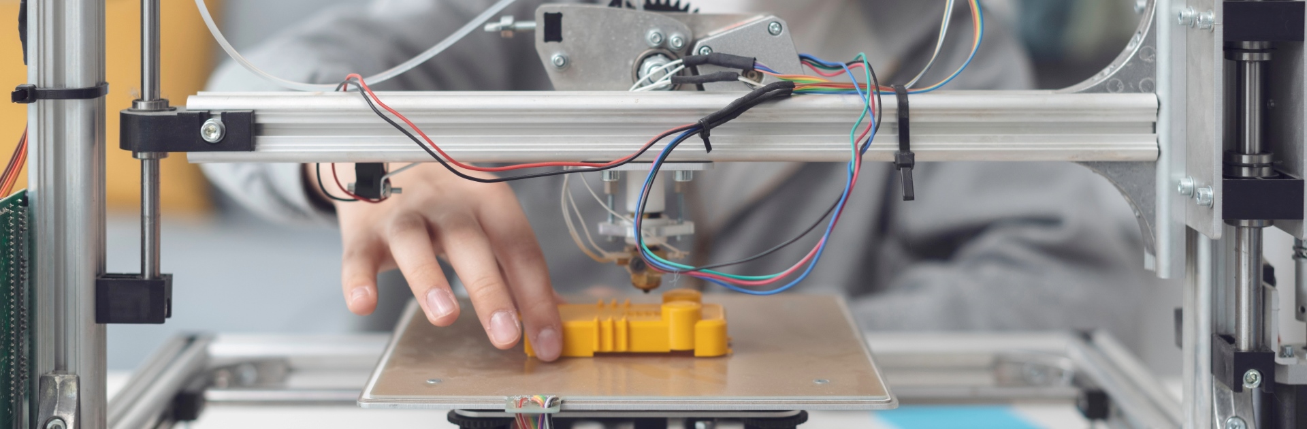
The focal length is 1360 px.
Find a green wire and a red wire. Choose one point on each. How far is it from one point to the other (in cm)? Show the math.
Green wire: pixel (851, 152), depth: about 51.5 cm
Red wire: pixel (476, 167), depth: about 52.0 cm
Gap in the image plane: about 14.3 cm
Depth gap = 52.0 - 51.5 = 0.5 cm
Total distance = sqrt(gap in the image plane^2 + depth gap^2) = sqrt(14.3^2 + 0.5^2) = 14.3 cm
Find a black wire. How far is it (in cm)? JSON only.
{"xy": [501, 180], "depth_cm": 51.6}
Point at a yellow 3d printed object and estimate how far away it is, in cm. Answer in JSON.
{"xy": [643, 326], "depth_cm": 56.8}
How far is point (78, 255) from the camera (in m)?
0.517
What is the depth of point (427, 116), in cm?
51.2
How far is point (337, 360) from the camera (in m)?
0.736
